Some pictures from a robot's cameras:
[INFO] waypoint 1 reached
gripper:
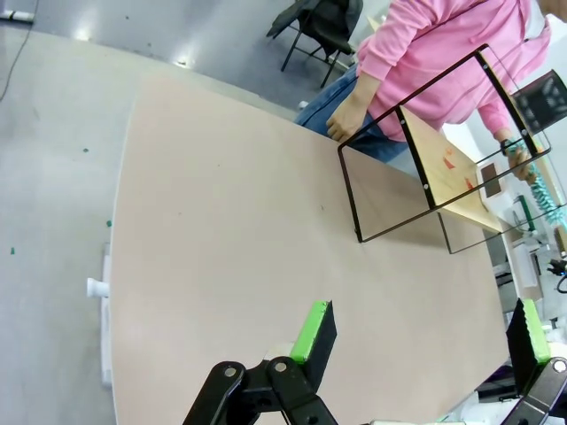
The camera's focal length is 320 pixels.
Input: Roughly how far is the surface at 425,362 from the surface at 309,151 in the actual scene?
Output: Measured point to point, the surface at 425,362 and the surface at 309,151 are 50.1cm apart.
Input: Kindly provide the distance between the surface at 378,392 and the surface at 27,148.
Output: The straight-line distance between the surface at 378,392 and the surface at 27,148 is 138.1cm.
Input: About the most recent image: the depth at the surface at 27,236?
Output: Looking through the camera, the surface at 27,236 is about 83.5cm away.
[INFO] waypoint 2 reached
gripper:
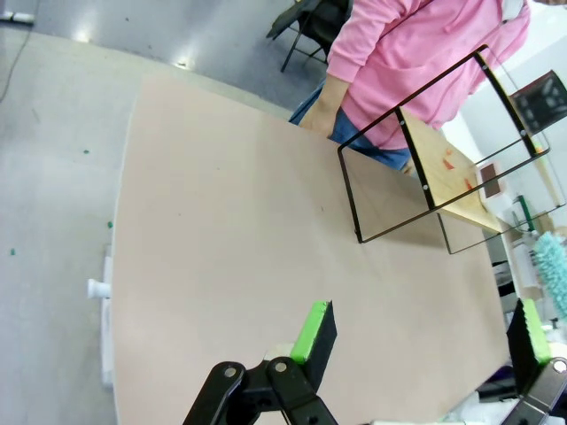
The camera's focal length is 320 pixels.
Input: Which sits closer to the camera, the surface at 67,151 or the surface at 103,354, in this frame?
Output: For the surface at 67,151 versus the surface at 103,354, closer to the camera is the surface at 103,354.
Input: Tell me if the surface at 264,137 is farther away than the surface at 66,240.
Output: No.
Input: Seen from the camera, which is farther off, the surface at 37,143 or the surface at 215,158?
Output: Looking at the surface at 37,143 and the surface at 215,158, the one further back is the surface at 37,143.
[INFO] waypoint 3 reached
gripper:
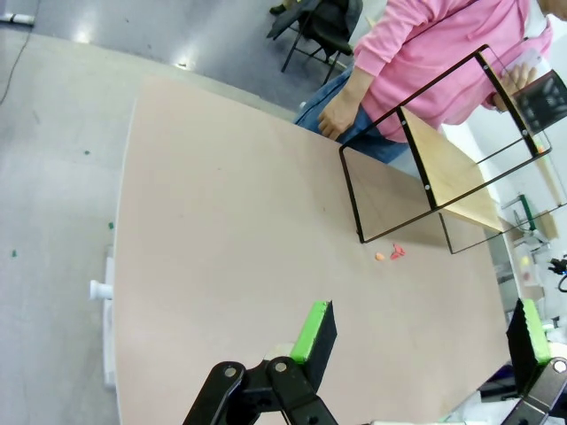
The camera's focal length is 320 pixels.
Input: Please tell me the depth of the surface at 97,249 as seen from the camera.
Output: In camera coordinates, the surface at 97,249 has a depth of 100.2cm.
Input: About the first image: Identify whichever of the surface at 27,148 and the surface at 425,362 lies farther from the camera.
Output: In terms of distance to the camera, between the surface at 27,148 and the surface at 425,362 the larger belongs to the surface at 27,148.
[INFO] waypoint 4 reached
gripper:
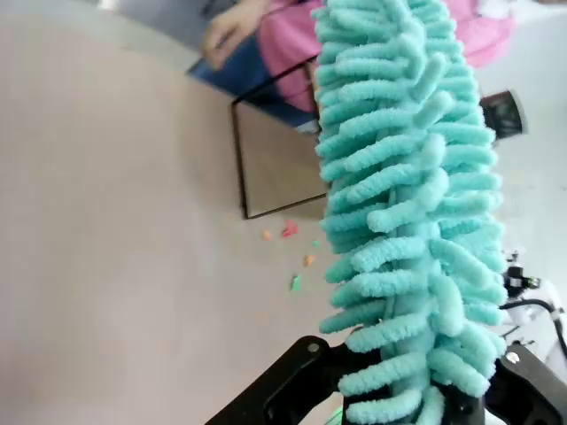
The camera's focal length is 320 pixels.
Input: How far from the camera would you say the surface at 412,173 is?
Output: In this image, the depth of the surface at 412,173 is roughly 9.1cm.
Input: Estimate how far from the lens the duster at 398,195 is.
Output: The range from the camera to the duster at 398,195 is 9.5cm.
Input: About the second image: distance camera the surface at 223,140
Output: The z-distance from the camera to the surface at 223,140 is 50.0cm.
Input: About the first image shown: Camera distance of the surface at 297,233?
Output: Seen from the camera, the surface at 297,233 lies at a depth of 52.0cm.
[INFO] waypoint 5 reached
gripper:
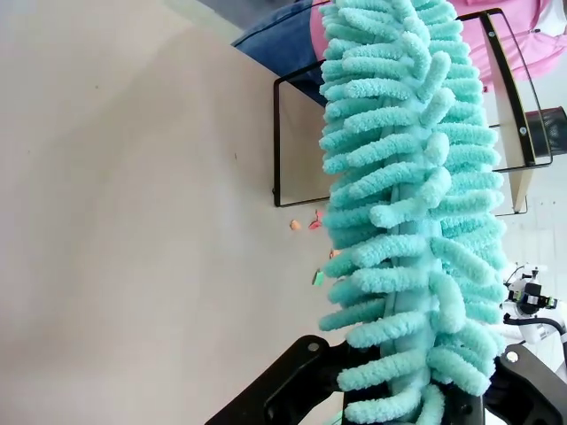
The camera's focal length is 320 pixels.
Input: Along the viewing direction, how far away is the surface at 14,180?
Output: By my estimate, the surface at 14,180 is 18.6cm from the camera.
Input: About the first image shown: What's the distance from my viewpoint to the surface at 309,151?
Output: In camera coordinates, the surface at 309,151 has a depth of 61.8cm.
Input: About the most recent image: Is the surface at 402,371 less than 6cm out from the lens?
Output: No.
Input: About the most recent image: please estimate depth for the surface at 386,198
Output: The surface at 386,198 is at a depth of 10.0cm.
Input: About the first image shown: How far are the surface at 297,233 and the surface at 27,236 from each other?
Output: The actual distance between the surface at 297,233 and the surface at 27,236 is close to 96.7cm.
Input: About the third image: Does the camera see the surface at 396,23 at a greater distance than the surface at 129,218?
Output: Yes.
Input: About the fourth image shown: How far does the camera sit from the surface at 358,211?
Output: The camera's distance to the surface at 358,211 comes out to 10.1cm.
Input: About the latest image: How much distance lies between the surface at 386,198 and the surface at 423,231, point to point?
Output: Straight-line distance, the surface at 386,198 to the surface at 423,231: 1.6cm.
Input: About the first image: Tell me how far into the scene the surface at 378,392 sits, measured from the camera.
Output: Relative to the camera, the surface at 378,392 sits at a depth of 49.0cm.
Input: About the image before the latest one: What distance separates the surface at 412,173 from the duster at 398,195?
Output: distance from the surface at 412,173 to the duster at 398,195 is roughly 0.8cm
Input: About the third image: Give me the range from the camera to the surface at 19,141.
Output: The range from the camera to the surface at 19,141 is 90.1cm.
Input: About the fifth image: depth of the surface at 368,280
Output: The surface at 368,280 lies at roughly 9.0cm from the camera.
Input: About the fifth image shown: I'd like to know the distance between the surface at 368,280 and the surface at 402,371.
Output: As the crow flies, the surface at 368,280 to the surface at 402,371 is 2.8cm.
